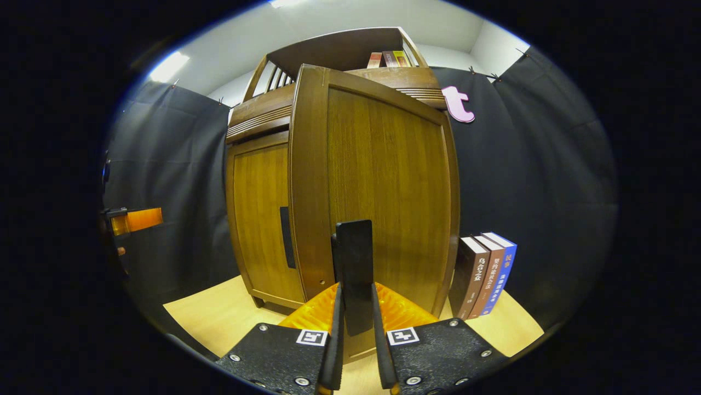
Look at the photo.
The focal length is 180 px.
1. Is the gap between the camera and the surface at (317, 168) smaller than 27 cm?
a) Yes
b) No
a) Yes
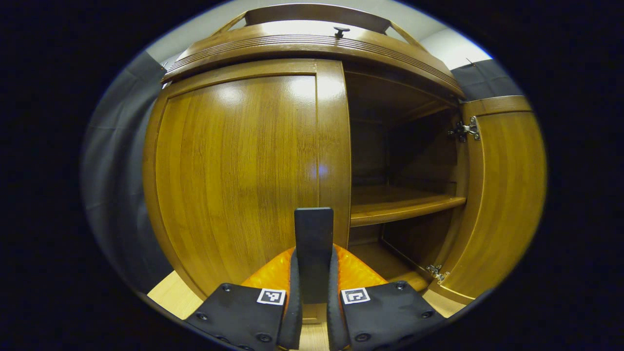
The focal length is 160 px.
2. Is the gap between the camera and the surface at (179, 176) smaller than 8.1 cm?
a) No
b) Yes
a) No
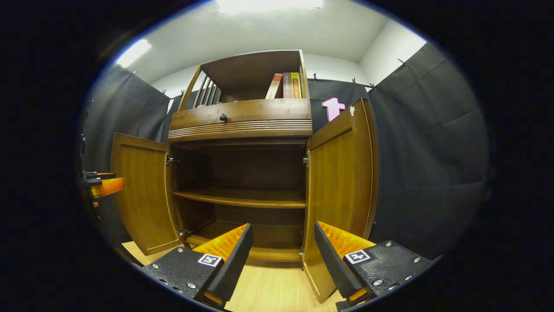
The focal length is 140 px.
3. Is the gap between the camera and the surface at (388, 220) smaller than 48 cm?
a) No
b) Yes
a) No
